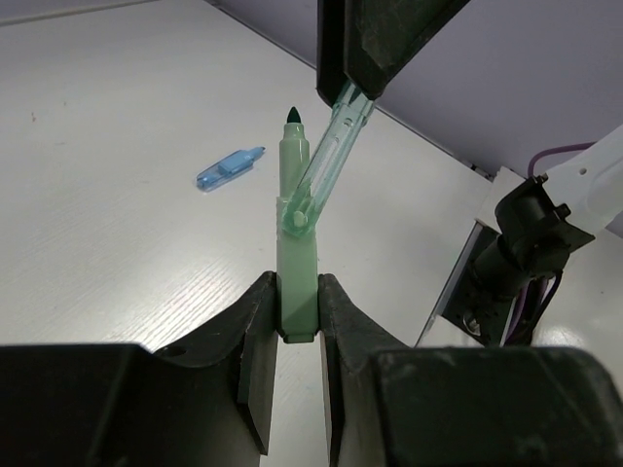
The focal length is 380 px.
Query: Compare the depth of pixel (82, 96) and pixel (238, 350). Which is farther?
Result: pixel (82, 96)
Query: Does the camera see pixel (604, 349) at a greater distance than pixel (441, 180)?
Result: no
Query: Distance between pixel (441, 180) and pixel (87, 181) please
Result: about 0.497 m
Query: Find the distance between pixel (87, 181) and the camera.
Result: about 0.409 m
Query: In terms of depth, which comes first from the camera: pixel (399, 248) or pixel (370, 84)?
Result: pixel (370, 84)
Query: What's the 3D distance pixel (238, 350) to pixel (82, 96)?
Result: about 0.543 m
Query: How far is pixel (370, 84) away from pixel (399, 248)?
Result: about 0.383 m
